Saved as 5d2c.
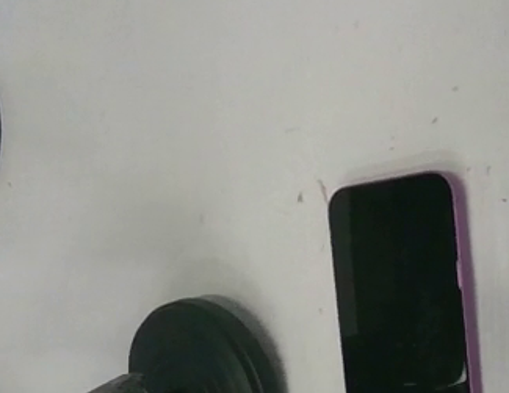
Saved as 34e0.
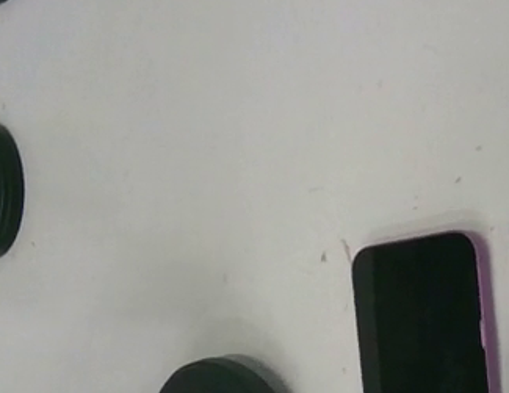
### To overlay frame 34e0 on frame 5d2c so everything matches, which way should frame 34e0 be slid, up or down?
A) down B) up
B)

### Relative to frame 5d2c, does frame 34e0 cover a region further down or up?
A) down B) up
B)

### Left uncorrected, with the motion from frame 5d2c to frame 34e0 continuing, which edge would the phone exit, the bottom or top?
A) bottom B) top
A)

